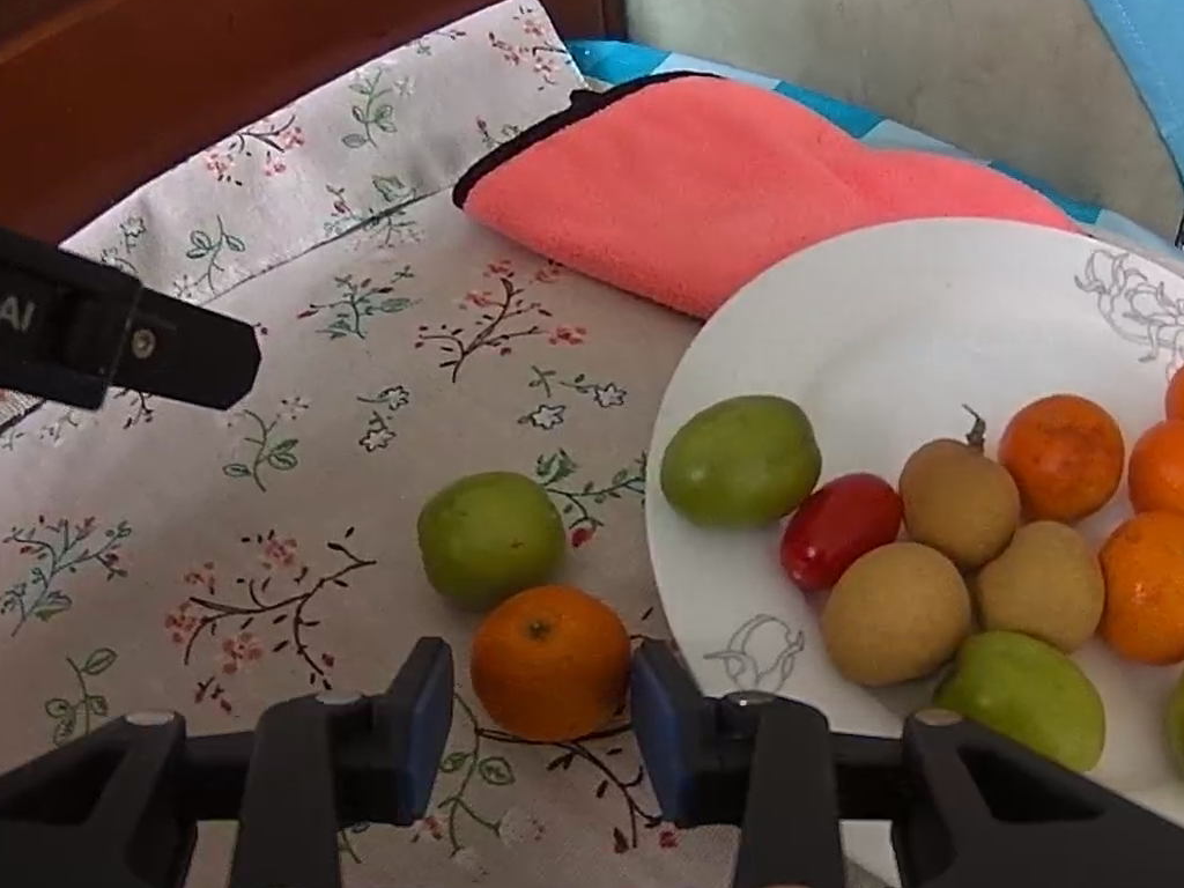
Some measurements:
Counting pixel columns from the left edge, does the fruit at 741,465 sit in a higher-numbered column than the orange at 548,663?
A) no B) yes
Answer:
B)
If a banner gradually covered the image from the bottom up, which of the orange at 548,663 or the fruit at 741,465 would be hidden first?
A) the orange B) the fruit
Answer:
A)
In a selfie-style mirrored version of this photo, is the white plate at 882,328 on the right side?
A) yes B) no
Answer:
B)
With x set to the orange at 548,663's center column, would img[:, x:] contain the fruit at 741,465's center?
A) no B) yes
Answer:
B)
